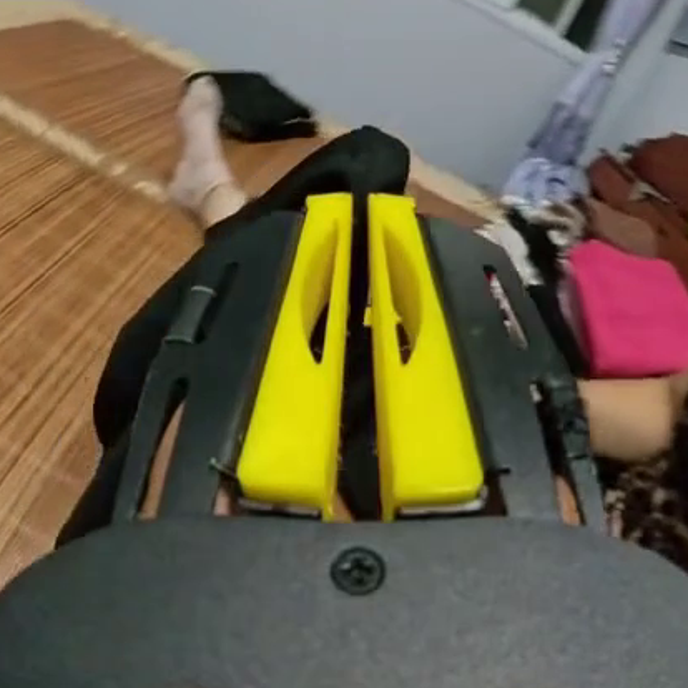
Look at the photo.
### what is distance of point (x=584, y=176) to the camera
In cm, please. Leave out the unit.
301.7

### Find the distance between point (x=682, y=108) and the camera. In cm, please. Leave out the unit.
242.6

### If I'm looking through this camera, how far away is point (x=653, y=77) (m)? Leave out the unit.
2.738

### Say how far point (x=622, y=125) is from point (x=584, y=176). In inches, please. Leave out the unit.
26.7

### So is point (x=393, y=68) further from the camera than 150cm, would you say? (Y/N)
Y

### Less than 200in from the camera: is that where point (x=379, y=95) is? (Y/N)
Y

